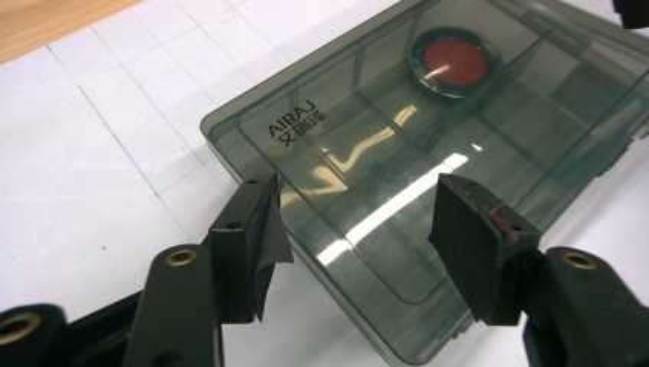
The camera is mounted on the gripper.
Prompt: In this picture, how far from the camera is the box at [427, 153] (centimeters)? Answer in JSON.
Response: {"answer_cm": 20.0}

Prompt: Please estimate how far the box at [427, 153] lies from the spot at pixel [49, 25]. Give it in centimeters. Answer in JSON.
Response: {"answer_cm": 31.0}

Prompt: Identify whichever of the spot at pixel [49, 25] and the spot at pixel [5, 193] lies farther from the camera. Answer in JSON.
Response: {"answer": "spot at pixel [49, 25]"}

Prompt: Need the closer of the spot at pixel [152, 254] and the spot at pixel [395, 335] to the camera. Answer in JSON.
Response: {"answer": "spot at pixel [395, 335]"}

Prompt: Report the depth value at the spot at pixel [40, 45]. Give it in centimeters. Answer in JSON.
Response: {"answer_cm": 25.6}

Prompt: What's the length of the vector from the spot at pixel [444, 152] to the spot at pixel [40, 45] (centimeters)? Answer in JSON.
Response: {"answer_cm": 31.2}

Prompt: If you measured straight from the spot at pixel [395, 335] to the spot at pixel [43, 234] with a ruler, what would you get (centimeters)? Answer in JSON.
Response: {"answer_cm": 18.4}

